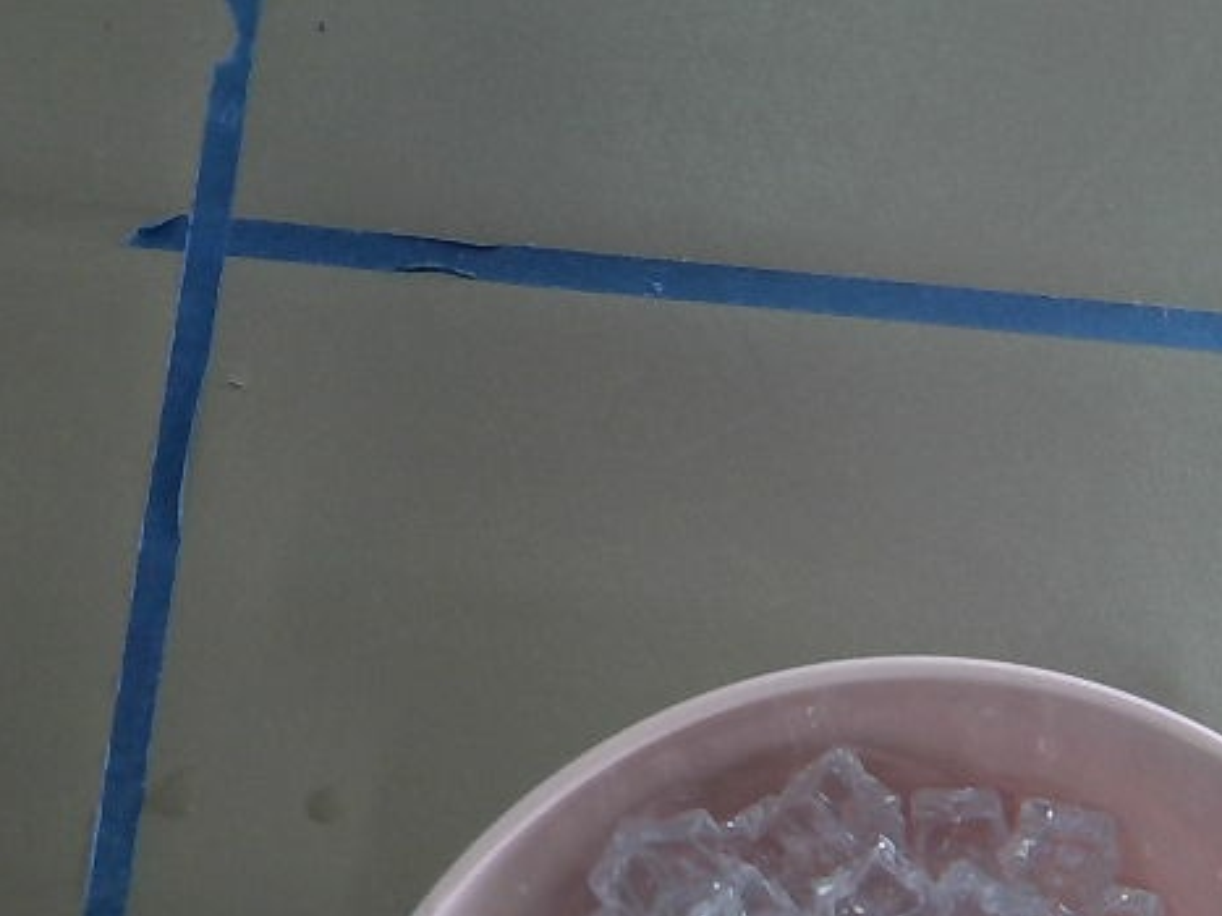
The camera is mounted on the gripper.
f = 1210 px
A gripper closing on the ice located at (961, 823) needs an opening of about 20mm.
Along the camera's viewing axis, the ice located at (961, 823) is 254mm out.
